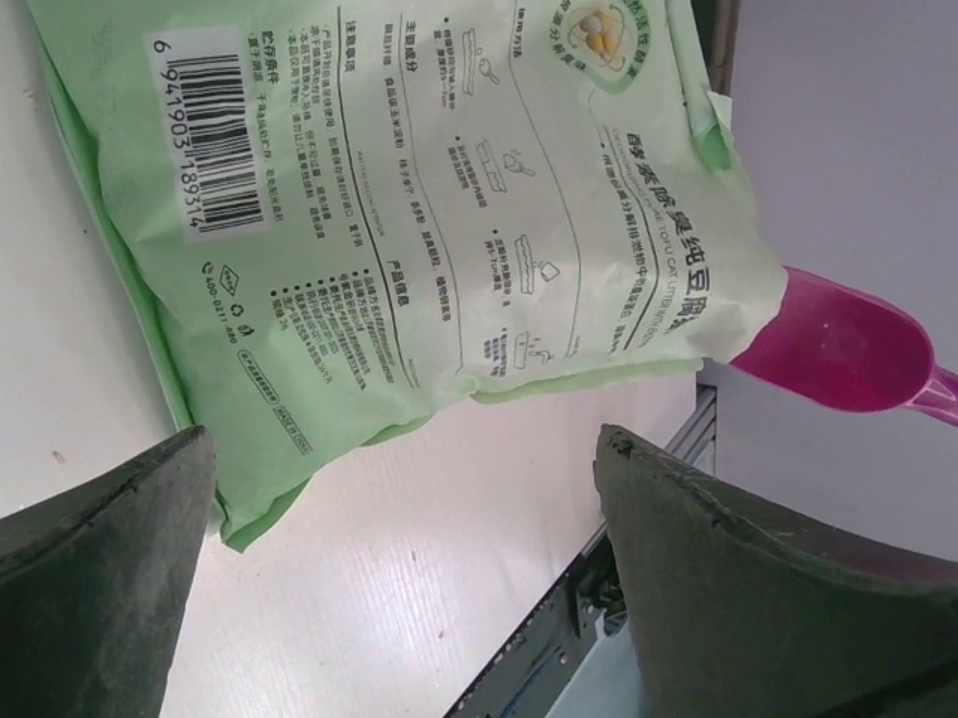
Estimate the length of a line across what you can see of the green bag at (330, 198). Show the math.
Real span ≈ 26.1 cm
Edge pixels: (124, 278), (699, 56)
Span in the image = √((699 - 124)² + (278 - 56)²) = 616 px
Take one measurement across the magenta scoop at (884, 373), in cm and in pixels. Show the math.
Real span ≈ 4.8 cm
Edge pixels: (869, 411), (909, 316)
Span in the image = √((909 - 869)² + (411 - 316)²) = 103 px
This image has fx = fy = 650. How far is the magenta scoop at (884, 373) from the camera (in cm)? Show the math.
Distance = focal length × real span / span in the image = 650 × 4.8 / 103 = 30.3 cm
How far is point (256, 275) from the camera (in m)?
0.23
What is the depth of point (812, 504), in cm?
85.8
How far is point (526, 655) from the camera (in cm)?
57.0
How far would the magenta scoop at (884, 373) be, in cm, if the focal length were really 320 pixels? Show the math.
Distance = focal length × real span / span in the image = 320 × 4.8 / 103 = 14.9 cm
